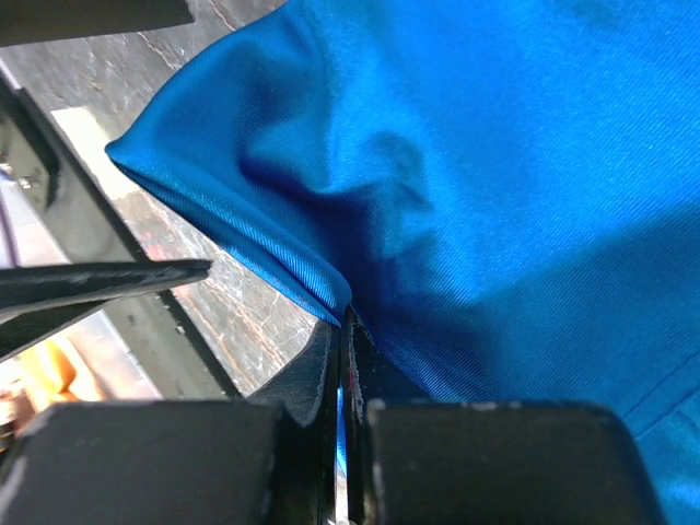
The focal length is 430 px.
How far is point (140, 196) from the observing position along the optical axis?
0.223m

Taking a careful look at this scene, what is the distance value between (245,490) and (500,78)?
0.282 ft

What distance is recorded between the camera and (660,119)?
73mm

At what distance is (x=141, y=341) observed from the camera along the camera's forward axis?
12.61 inches

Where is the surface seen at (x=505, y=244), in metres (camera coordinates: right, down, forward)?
(0.036, -0.004, 0.098)

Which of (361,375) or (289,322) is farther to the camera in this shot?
(289,322)

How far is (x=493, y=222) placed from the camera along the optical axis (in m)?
0.098

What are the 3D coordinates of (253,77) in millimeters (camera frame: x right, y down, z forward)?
(-24, -47, 107)

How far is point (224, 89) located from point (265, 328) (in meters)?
0.122

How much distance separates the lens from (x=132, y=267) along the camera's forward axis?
9.7 centimetres

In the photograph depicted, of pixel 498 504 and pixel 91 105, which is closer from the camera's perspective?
pixel 498 504

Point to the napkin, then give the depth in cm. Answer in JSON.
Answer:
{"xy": [459, 187], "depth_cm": 10.0}

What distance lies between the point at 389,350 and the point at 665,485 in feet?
0.243

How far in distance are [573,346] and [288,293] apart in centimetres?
7.5

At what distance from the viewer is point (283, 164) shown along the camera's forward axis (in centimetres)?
11.5

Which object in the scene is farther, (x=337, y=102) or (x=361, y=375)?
(x=337, y=102)

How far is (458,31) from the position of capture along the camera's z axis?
86mm

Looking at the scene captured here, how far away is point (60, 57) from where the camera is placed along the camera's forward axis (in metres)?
0.211
